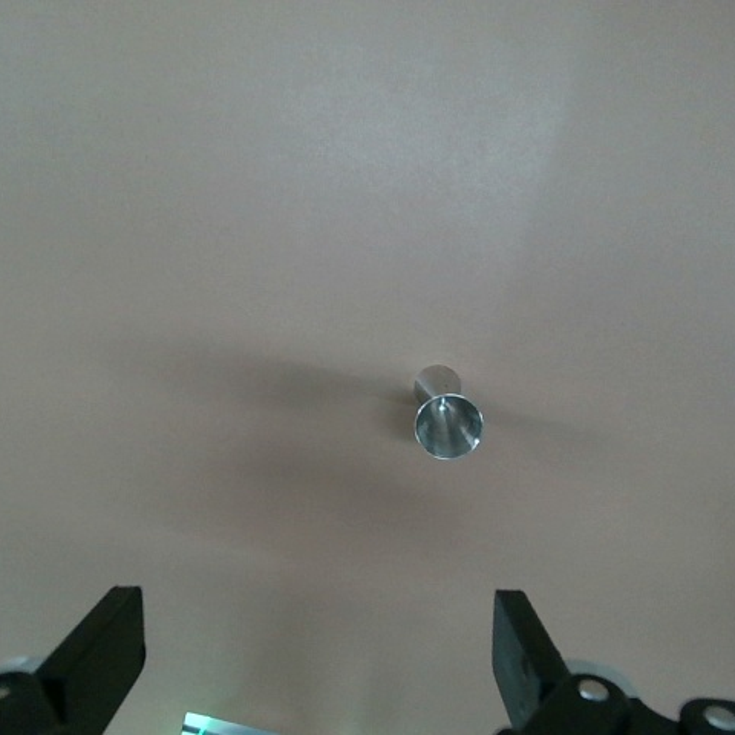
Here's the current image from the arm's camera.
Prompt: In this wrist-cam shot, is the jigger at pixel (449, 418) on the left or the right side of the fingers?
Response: right

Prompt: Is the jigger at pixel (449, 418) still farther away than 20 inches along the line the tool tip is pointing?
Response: nope

